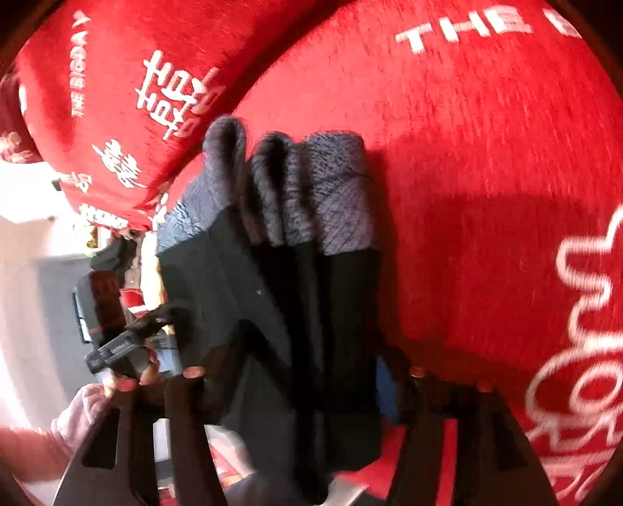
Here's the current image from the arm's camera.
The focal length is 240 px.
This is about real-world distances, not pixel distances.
[request] What is the Euclidean distance between the spot at pixel (x=465, y=160) and the spot at pixel (x=331, y=235)?
[reply] 7 cm
[request] What is the Euclidean distance between the spot at pixel (x=392, y=88) and the spot at pixel (x=407, y=288)?
[reply] 12 cm
[request] What is the Euclidean distance between the spot at pixel (x=416, y=193) and the spot at pixel (x=153, y=121)?
[reply] 43 cm
[request] Range to the spot at pixel (x=407, y=288)?
[reply] 11 cm
[request] For this image, is the spot at pixel (x=331, y=235) less than 20 cm away from the camera? (yes/no)
[reply] yes
[request] distance from camera to the spot at pixel (x=153, y=121)?
[reply] 30 cm
[request] Of the two, the spot at pixel (x=384, y=77) and the spot at pixel (x=465, y=160), which one is farther back?
[reply] the spot at pixel (x=384, y=77)
